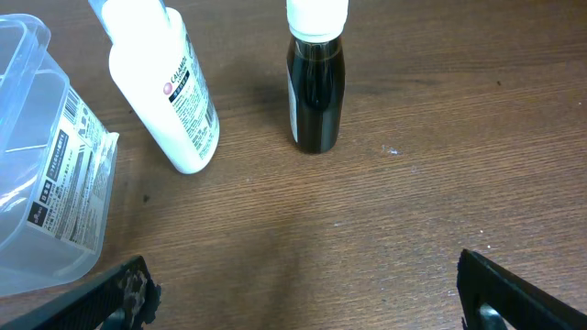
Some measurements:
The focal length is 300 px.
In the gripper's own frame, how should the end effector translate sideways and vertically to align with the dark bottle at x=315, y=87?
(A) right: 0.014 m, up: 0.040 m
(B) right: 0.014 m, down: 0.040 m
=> A
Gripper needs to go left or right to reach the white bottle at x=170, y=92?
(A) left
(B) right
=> A
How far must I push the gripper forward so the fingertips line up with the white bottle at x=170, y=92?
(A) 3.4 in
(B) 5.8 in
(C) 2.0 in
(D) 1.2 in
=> A
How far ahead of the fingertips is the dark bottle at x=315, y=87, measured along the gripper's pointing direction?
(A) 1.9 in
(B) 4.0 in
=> B
